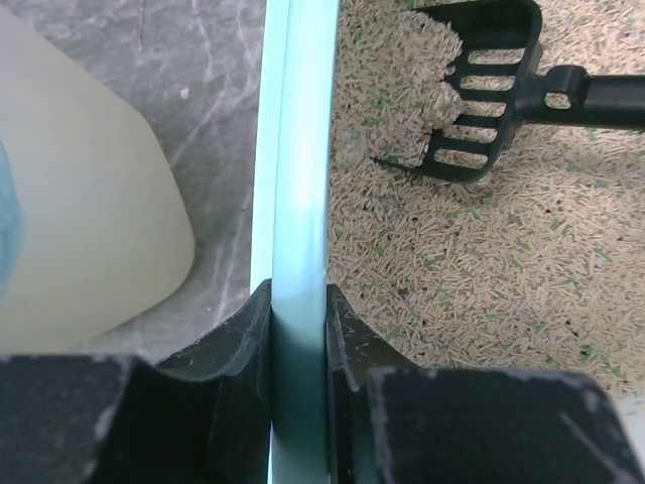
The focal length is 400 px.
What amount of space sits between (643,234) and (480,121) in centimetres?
13.6

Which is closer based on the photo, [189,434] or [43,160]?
[189,434]

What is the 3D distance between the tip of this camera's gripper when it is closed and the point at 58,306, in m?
0.137

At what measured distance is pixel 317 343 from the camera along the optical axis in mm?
88

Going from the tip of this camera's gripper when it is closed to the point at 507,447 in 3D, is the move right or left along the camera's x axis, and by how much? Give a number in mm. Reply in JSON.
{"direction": "right", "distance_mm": 20}

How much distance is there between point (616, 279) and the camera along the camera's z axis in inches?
10.12

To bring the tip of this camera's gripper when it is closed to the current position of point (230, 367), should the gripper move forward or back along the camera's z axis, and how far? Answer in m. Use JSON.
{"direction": "back", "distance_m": 0.078}

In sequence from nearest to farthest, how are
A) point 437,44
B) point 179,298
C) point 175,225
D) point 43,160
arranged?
point 43,160 < point 437,44 < point 175,225 < point 179,298

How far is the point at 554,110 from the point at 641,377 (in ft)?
0.618

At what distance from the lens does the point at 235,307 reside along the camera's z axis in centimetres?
31.4

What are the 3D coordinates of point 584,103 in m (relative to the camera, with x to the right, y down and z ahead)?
(0.121, -0.065, 0.179)

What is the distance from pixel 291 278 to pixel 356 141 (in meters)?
0.201

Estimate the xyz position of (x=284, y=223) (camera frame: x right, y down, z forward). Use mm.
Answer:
(-10, -6, 110)

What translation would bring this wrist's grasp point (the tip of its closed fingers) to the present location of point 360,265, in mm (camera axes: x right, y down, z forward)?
(34, -2, 139)

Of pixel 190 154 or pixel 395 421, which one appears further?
pixel 190 154

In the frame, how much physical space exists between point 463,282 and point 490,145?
98 millimetres

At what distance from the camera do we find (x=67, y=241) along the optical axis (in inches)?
6.99

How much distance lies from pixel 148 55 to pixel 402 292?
1.004ft

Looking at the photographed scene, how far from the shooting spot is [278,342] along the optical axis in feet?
0.291

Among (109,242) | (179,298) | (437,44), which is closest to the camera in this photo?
(109,242)

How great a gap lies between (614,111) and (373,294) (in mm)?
174

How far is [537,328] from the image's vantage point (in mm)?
263

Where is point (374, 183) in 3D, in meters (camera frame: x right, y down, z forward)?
(0.039, -0.045, 0.289)

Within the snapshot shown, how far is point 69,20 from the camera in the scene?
1.235 feet

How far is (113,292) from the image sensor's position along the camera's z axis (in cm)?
24.0

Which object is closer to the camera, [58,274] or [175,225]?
[58,274]

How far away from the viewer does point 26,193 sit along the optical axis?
0.497 ft
